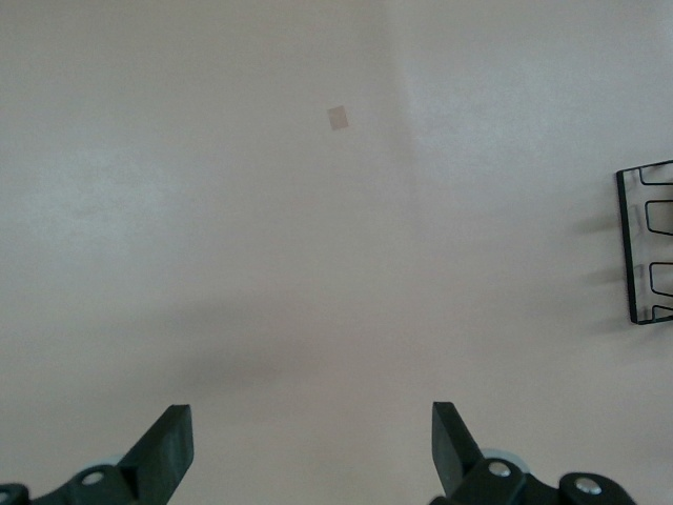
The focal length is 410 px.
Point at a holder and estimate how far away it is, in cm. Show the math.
Location: (641, 254)
Endpoints: (644, 166), (644, 324)
Size in pixels = 324 - 166 = 158 px
True size ~ 22.8 cm
Distance = focal length * true size / size in pixels = 410 * 22.8 / 158 = 59.2 cm
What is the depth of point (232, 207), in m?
0.58
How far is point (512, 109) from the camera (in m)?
0.56
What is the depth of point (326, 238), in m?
0.58
